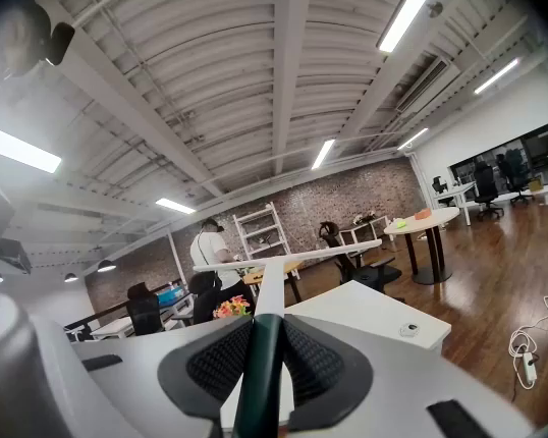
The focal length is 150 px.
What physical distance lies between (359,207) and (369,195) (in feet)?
1.96

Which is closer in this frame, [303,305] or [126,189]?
[303,305]

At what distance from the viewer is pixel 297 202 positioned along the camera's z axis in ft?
14.16

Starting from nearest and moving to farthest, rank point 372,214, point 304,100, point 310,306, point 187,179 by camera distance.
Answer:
point 310,306 → point 304,100 → point 187,179 → point 372,214

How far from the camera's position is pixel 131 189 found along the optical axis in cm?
231.1

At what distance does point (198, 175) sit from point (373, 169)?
5.25 meters

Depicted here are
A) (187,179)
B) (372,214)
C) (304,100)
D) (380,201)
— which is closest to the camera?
(304,100)

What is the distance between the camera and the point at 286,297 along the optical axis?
274.4 centimetres

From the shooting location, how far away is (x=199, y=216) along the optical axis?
13.101 feet

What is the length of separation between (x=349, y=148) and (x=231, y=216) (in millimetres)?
4050

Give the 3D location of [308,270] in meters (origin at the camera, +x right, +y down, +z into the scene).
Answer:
(0.937, 1.388, 3.988)

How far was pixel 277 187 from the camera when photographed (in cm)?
429.5

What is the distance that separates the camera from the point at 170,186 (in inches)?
114.79

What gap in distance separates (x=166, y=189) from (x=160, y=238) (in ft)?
5.77

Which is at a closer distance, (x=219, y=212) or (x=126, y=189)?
(x=126, y=189)

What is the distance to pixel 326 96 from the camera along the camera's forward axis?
213.8 centimetres

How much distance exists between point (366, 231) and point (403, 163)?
346.6cm

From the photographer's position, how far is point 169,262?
12.254 feet

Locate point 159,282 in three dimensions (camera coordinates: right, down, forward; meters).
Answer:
(-3.350, 1.808, 3.603)

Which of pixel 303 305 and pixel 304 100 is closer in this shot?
pixel 303 305

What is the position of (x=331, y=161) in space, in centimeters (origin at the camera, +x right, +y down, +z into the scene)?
(162.8, -164.6, 415.4)

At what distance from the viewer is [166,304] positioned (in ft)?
6.63

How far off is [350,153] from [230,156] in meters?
3.75
